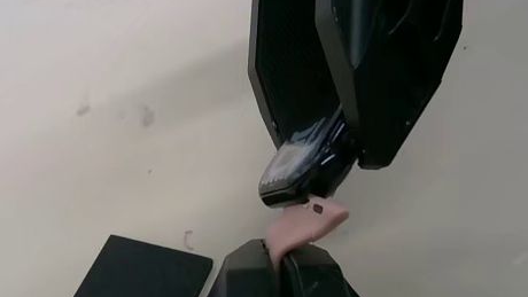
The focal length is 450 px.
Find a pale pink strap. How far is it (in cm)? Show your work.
Position in the image: (305, 223)
Edge pixels: (267, 247), (334, 202)
Span in the image = √((334 - 267)² + (247 - 202)²) = 81 px
True span ≈ 1.6 cm
Depth = focal length · true span / span in the image = 450 · 1.6 / 81 = 8.9 cm
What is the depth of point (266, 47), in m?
0.121
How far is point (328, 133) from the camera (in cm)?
9.4
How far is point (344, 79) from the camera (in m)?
0.086
